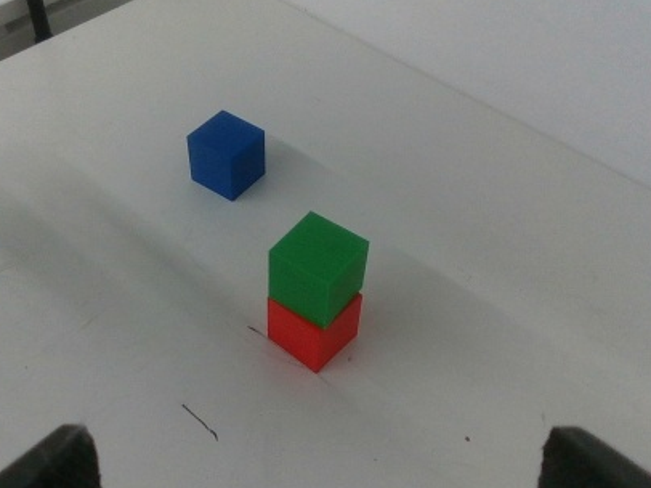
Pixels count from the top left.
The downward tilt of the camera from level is 46°.
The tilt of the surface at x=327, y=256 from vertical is 88°.
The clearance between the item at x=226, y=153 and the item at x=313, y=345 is 14.9 centimetres.
